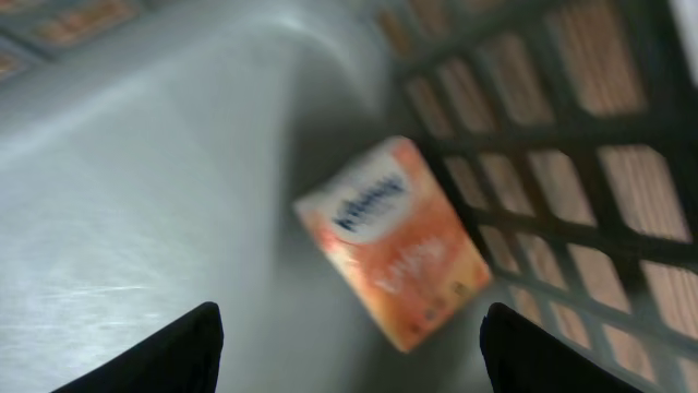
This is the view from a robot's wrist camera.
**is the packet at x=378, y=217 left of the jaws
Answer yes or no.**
No

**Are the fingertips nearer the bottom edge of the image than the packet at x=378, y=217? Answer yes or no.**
Yes

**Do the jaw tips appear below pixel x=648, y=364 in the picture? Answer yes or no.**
No

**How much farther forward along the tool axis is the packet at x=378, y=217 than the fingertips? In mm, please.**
53 millimeters

